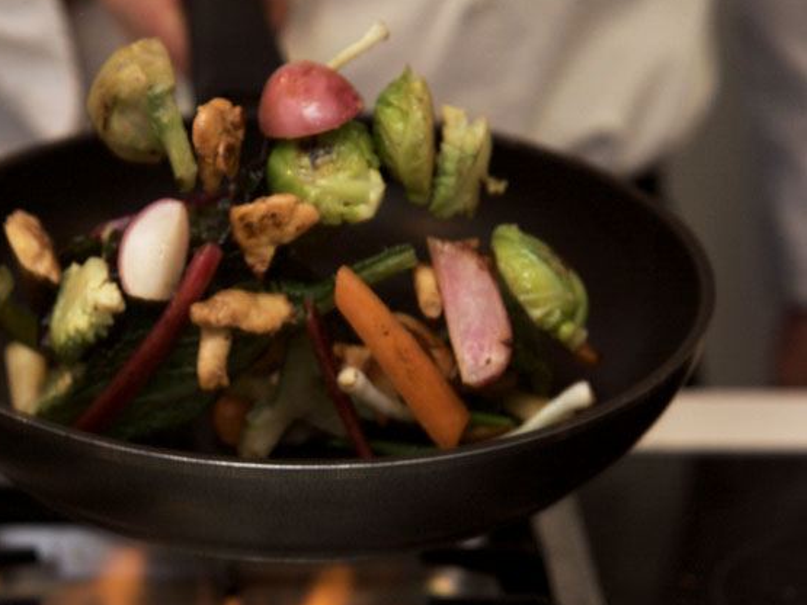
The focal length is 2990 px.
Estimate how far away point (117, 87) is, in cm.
99.4
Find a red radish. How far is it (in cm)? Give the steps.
Position in the image: (471, 311)
Edges: (452, 242), (492, 381)
Apparent size = sqrt((492 - 452)^2 + (381 - 242)^2) = 145 px
Real size ≈ 4.8 cm
Distance from the camera = focal length * real size / apparent size = 2990 * 4.8 / 145 = 99.0 cm
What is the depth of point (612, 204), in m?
1.117
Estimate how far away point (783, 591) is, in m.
1.147
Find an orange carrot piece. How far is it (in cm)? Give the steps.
Position in the image: (402, 359)
Edges: (338, 269), (458, 442)
Apparent size = sqrt((458 - 338)^2 + (442 - 269)^2) = 211 px
Real size ≈ 6.9 cm
Distance from the camera = focal length * real size / apparent size = 2990 * 6.9 / 211 = 97.8 cm
